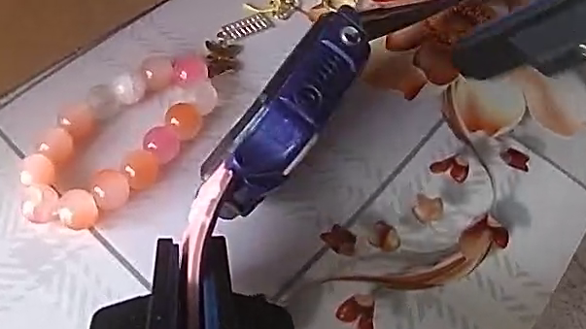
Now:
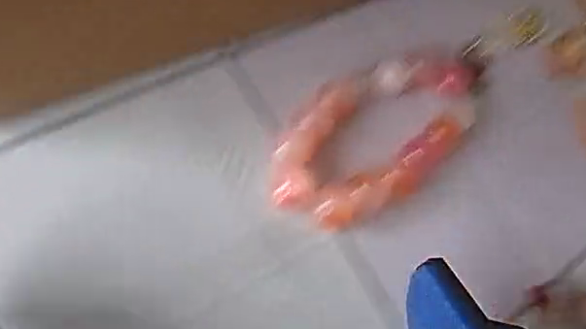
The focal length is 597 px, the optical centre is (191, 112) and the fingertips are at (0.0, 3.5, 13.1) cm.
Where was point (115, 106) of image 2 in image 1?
out of view
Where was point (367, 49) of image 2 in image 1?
[116, 69]
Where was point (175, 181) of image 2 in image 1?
out of view
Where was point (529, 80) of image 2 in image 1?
[287, 46]
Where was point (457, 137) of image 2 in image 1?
[200, 120]
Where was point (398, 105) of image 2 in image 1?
[142, 108]
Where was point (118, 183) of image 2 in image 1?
out of view
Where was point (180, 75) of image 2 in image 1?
out of view
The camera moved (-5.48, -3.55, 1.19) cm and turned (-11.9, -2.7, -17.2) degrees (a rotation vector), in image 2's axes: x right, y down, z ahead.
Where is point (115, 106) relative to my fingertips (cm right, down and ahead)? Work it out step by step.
Same point in image 1: out of view, so can't triangulate
Depth ~ 14.6 cm
Right of the camera = (x - centre x) * depth / focal length = (115 - 191) * 14.6 / 597 = -1.9 cm
Down from the camera = (y - centre y) * depth / focal length = (106 - 112) * 14.6 / 597 = -0.1 cm
From the fingertips = (right, down, depth) - fingertips = (-1.9, -0.1, 14.6) - (0.0, 3.5, 13.1) = (-1.9, -3.6, 1.5) cm
Would the fingertips close on that exact spot? no
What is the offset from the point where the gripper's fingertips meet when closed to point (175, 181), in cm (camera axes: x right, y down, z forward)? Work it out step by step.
Same point in image 1: out of view, so can't triangulate
Depth ~ 13.8 cm
Right of the camera = (x - centre x) * depth / focal length = (175 - 191) * 13.8 / 597 = -0.4 cm
Down from the camera = (y - centre y) * depth / focal length = (181 - 112) * 13.8 / 597 = 1.6 cm
From the fingertips = (right, down, depth) - fingertips = (-0.4, 1.6, 13.8) - (0.0, 3.5, 13.1) = (-0.4, -1.9, 0.7) cm
Would the fingertips close on that exact spot? maybe
